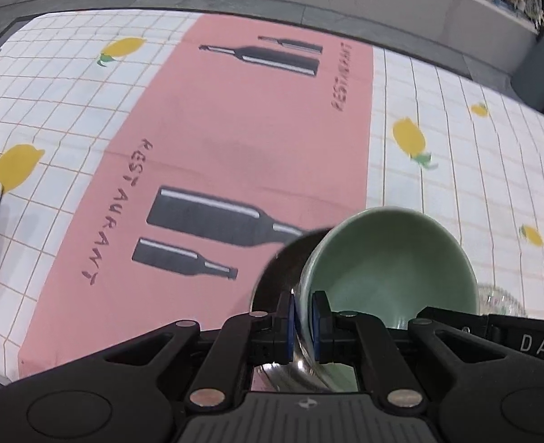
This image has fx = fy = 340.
Operator: Q: distance between the pink runner @ (234, 135) and the point at (161, 71) in m? A rough figure will do. Just the number. Write 'null' for anything that's not in the picture.
Robot: 0.16
Operator: Find a pale green bowl and give the pixel. Write 'null' for anything that's not in the picture.
Robot: (389, 261)
Operator: What depth does the camera see the point at (147, 46) at in m? A rough figure will do. Just the number.
Robot: 0.43
Operator: Locate the checked lemon tablecloth and estimate the distance from the camera (m). Write 'null' for anything that's not in the picture.
Robot: (486, 144), 0.41m
Operator: What distance separates the point at (125, 193) from the camera in m? A rough figure will do. Just the number.
Robot: 0.32
